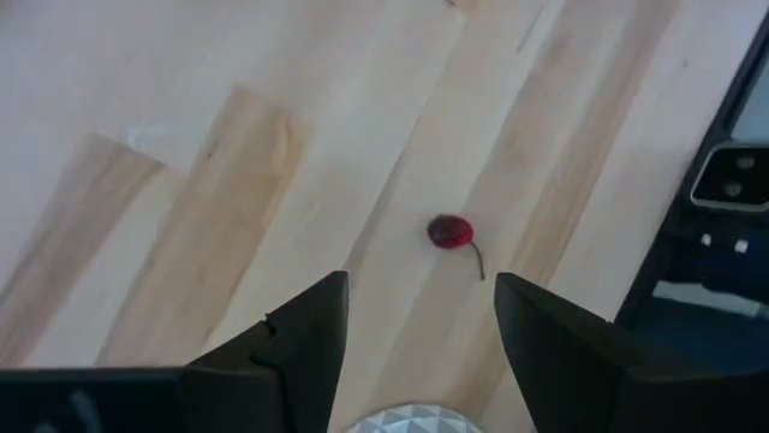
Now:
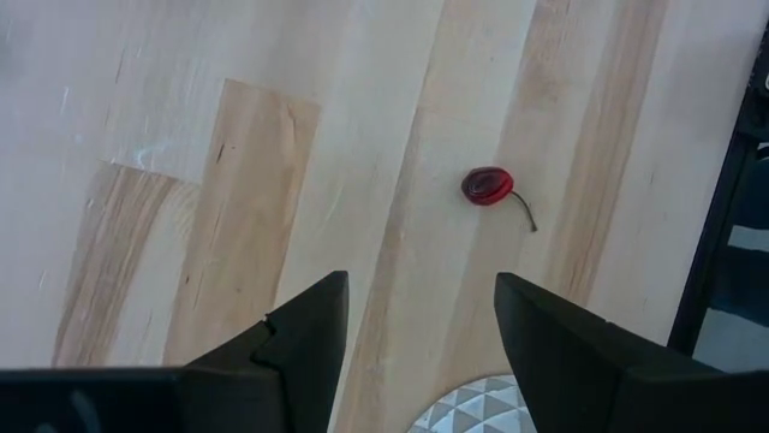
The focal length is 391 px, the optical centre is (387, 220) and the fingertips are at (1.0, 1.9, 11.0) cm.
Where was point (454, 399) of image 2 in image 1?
[381, 420]
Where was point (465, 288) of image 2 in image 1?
[411, 320]
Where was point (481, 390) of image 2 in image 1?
[407, 415]
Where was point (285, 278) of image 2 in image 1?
[248, 278]
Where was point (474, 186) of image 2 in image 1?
[438, 230]
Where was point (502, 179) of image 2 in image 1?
[464, 229]
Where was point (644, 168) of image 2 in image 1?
[584, 245]
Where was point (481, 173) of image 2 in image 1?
[446, 221]
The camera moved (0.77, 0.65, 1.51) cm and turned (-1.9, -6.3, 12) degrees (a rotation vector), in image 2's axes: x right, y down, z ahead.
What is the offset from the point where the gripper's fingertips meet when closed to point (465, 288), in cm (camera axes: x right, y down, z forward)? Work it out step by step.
Same point in image 1: (411, 320)
Lens distortion: small
Corrected for the turn = (411, 320) rotated by (1.9, 6.3, -12) degrees = (473, 296)
Parallax in x = 473 − 465 = 8 px, too small to triangulate
Depth by eye ≈ 20.3 cm
Right of the camera = (x − centre x) × depth ÷ focal length = (465 − 387) × 20.3 ÷ 391 = 4.0 cm
Down from the camera = (y − centre y) × depth ÷ focal length = (288 − 220) × 20.3 ÷ 391 = 3.5 cm
Offset = (right, down, depth) − fingertips = (4.0, 3.5, 20.3) − (1.0, 1.9, 11.0) = (3.0, 1.6, 9.3) cm
Would closing now pinch that exact spot? no
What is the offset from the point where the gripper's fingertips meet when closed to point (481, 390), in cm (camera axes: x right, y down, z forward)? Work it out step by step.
Same point in image 1: (407, 415)
Lens distortion: small
Corrected for the turn = (407, 415) rotated by (1.9, 6.3, -12) degrees = (489, 389)
Parallax in x = 489 − 481 = 8 px, too small to triangulate
Depth by eye ≈ 19.8 cm
Right of the camera = (x − centre x) × depth ÷ focal length = (481 − 387) × 19.8 ÷ 391 = 4.8 cm
Down from the camera = (y − centre y) × depth ÷ focal length = (390 − 220) × 19.8 ÷ 391 = 8.6 cm
Offset = (right, down, depth) − fingertips = (4.8, 8.6, 19.8) − (1.0, 1.9, 11.0) = (3.8, 6.7, 8.8) cm
Would closing now pinch that exact spot? no
